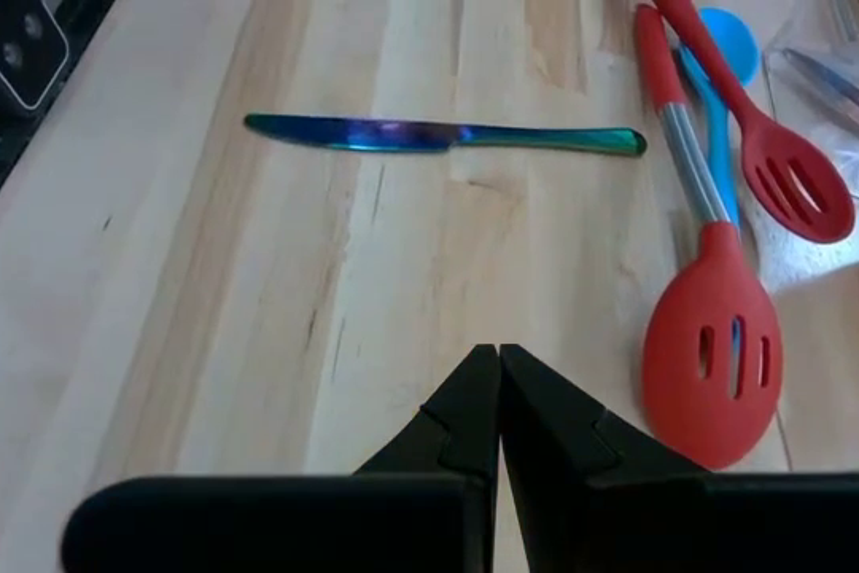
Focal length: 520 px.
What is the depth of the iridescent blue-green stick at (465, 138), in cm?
30.1
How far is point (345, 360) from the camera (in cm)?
21.4
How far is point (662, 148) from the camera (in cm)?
32.7
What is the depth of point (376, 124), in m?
0.274
